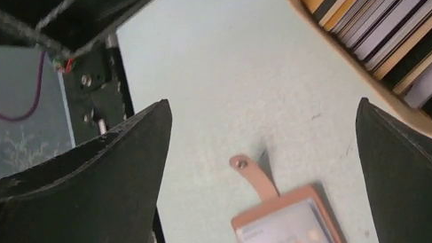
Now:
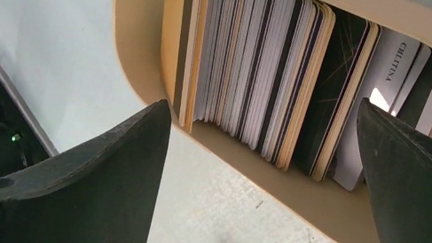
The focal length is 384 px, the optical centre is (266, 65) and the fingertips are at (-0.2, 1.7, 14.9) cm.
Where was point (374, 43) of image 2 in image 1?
out of view
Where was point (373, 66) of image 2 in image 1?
out of view
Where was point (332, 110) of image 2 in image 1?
[430, 50]
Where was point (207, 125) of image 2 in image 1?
[331, 34]
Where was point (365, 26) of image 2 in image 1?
out of view
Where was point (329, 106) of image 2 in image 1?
[430, 47]
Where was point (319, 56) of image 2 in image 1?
out of view
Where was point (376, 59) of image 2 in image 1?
out of view
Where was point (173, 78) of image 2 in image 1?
out of view
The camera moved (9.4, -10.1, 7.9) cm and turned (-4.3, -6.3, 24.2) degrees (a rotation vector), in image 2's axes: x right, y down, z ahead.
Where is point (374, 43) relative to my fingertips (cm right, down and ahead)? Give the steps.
Match in image 1: out of view, so can't triangulate
Depth by eye ≈ 14.7 cm
Right of the camera = (x − centre x) × depth ÷ focal length = (374 − 266) × 14.7 ÷ 384 = 4.1 cm
Down from the camera = (y − centre y) × depth ÷ focal length = (43 − 65) × 14.7 ÷ 384 = -0.8 cm
From the fingertips = (right, down, depth) − fingertips = (4.1, -0.8, 14.7) − (-0.2, 1.7, 14.9) = (4.3, -2.5, -0.2) cm
Between the fingers? no
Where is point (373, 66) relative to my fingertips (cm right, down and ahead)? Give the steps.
Match in image 1: out of view, so can't triangulate
Depth by eye ≈ 15.8 cm
Right of the camera = (x − centre x) × depth ÷ focal length = (373 − 266) × 15.8 ÷ 384 = 4.4 cm
Down from the camera = (y − centre y) × depth ÷ focal length = (66 − 65) × 15.8 ÷ 384 = 0.0 cm
From the fingertips = (right, down, depth) − fingertips = (4.4, 0.0, 15.8) − (-0.2, 1.7, 14.9) = (4.6, -1.7, 0.9) cm
Between the fingers? no
